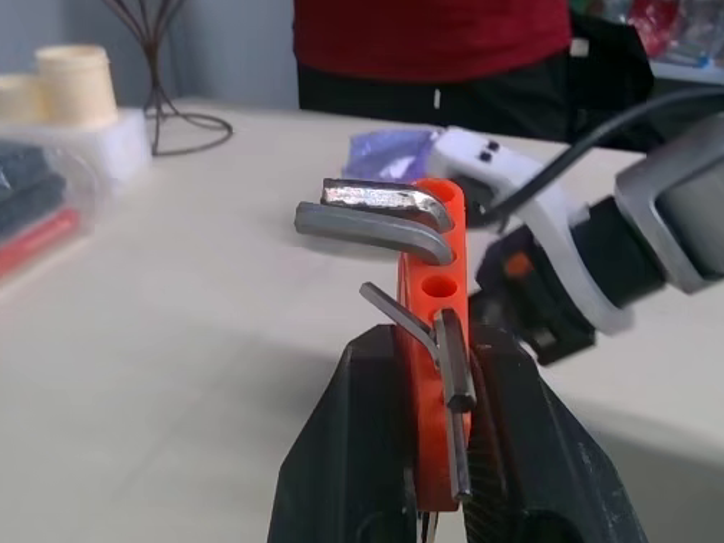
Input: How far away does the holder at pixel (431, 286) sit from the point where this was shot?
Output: 8.4 centimeters
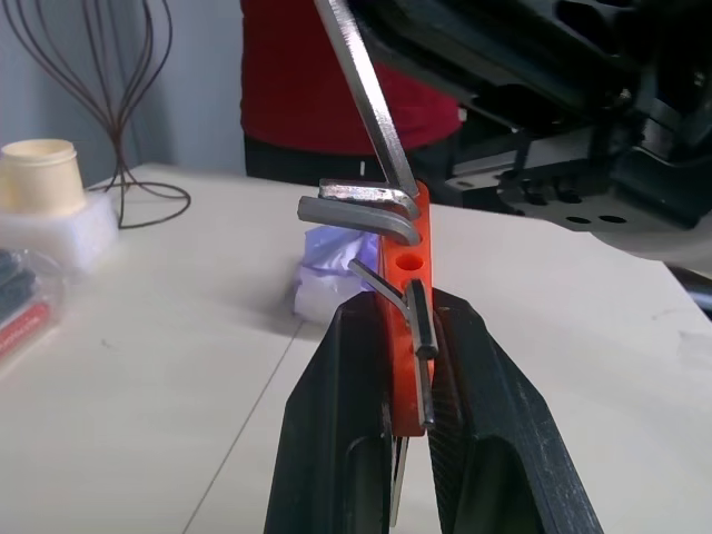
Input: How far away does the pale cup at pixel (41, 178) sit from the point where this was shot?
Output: 39.5 centimeters
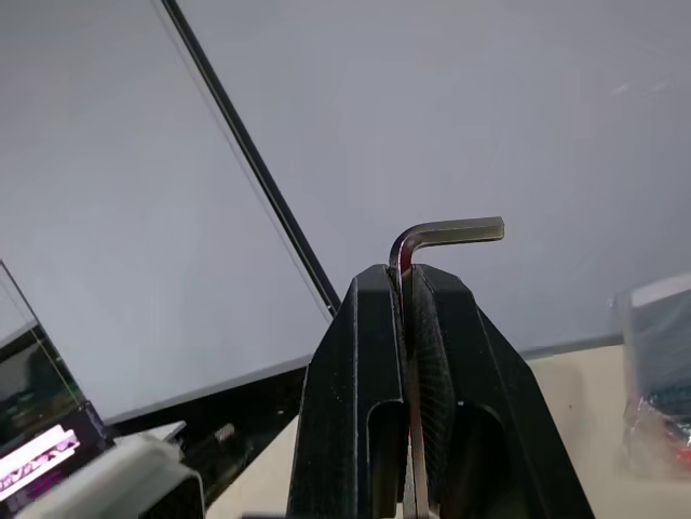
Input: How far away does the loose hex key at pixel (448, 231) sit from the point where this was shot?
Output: 9.9 centimeters
